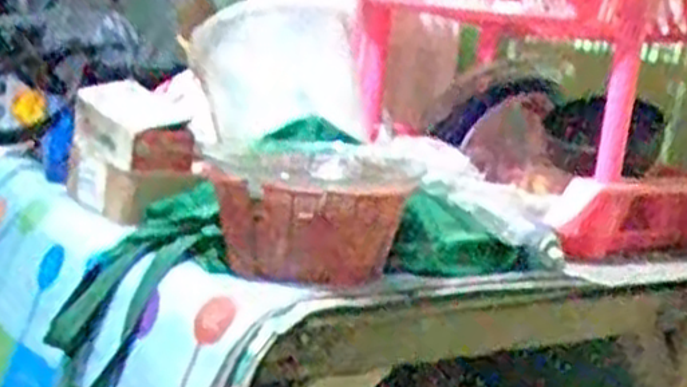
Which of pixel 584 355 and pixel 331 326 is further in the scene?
pixel 584 355

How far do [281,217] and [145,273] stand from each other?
180 mm

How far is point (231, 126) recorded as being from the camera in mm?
1185

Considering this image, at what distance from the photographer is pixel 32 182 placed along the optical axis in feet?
4.13

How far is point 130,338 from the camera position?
3.009 ft

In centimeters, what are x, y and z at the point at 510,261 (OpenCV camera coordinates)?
(17.5, 7.2, 103.2)

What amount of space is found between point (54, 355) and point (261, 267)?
247mm

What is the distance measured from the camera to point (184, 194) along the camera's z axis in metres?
1.07

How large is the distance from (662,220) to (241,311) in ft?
1.95

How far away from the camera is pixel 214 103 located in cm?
115.5

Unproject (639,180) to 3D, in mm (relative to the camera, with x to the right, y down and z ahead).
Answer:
(344, -16, 1142)

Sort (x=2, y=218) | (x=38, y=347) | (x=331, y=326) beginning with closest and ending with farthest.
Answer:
(x=331, y=326) < (x=38, y=347) < (x=2, y=218)

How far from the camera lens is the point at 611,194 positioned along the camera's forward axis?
3.601ft

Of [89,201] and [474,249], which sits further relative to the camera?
[89,201]

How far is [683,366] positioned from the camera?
4.053ft

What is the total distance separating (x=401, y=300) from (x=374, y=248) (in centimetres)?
5.3

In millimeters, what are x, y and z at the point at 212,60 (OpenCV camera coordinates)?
(-149, -151, 1136)

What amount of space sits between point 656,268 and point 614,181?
0.364 ft

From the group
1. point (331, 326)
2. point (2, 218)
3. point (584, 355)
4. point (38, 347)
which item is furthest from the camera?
point (2, 218)

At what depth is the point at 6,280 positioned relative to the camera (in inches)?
46.16

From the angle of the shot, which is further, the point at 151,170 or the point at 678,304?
the point at 678,304

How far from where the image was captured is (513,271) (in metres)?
1.03

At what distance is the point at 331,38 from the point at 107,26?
270 millimetres
